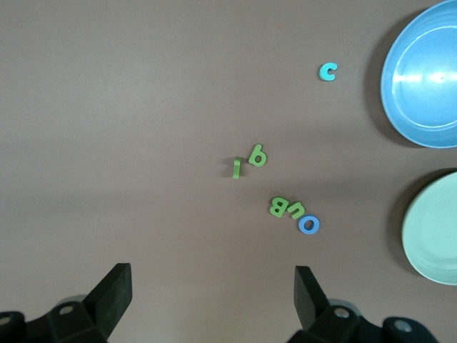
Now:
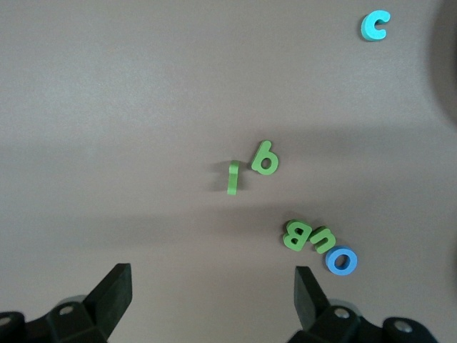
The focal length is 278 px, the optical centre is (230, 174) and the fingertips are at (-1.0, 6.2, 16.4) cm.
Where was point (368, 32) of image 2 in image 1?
[323, 75]
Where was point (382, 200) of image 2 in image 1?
[336, 183]
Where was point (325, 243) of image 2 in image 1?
[297, 212]
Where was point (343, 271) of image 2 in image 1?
[310, 231]
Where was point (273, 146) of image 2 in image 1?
[263, 147]
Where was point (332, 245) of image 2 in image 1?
[302, 213]
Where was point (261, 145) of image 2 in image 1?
[255, 147]
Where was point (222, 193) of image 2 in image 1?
[229, 178]
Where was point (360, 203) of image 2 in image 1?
[321, 185]
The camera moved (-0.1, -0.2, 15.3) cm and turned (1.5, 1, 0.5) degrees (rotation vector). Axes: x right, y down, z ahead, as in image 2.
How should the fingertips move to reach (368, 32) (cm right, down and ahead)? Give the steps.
Match in image 1: (323, 75)
Lens distortion: small
Corrected for the turn = (323, 75) rotated by (-1.5, -1, -0.5) degrees = (316, 83)
Shift in x = 316 - 368 = -52 px
Pixels from centre = 316 - 230 = 86 px
Depth = (focal length · move right - pixels from centre · move ahead) / shift = (278 · (-0.1) - 86 · 15.3) / (-52) = (-27.8 - 1315.8) / (-52) = -1343.6 / (-52) = 25.8 cm
Right of the camera ≈ 12.9 cm
Down from the camera ≈ -13.4 cm
From the fingertips = (right, down, depth) - fingertips = (12.9, -13.4, 25.8) - (-1.0, 6.2, 16.4) = (13.9, -19.6, 9.4) cm
Between the fingers? no
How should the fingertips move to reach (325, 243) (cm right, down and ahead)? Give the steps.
Match in image 1: (297, 212)
Lens distortion: small
Corrected for the turn = (297, 212) rotated by (-1.5, -1, -0.5) degrees = (292, 219)
Shift in x = 292 - 325 = -33 px
Pixels from centre = 292 - 230 = 62 px
Depth = (focal length · move right - pixels from centre · move ahead) / shift = (278 · (-0.1) - 62 · 15.3) / (-33) = (-27.8 - 948.6) / (-33) = -976.4 / (-33) = 29.6 cm
Right of the camera = (x - centre x) · depth / focal length = (325 - 230) · 29.6 / 278 = 10.1 cm
Down from the camera = (y - centre y) · depth / focal length = (243 - 174) · 29.6 / 278 = 7.3 cm
From the fingertips = (right, down, depth) - fingertips = (10.1, 7.3, 29.6) - (-1.0, 6.2, 16.4) = (11.1, 1.1, 13.2) cm
Between the fingers? no
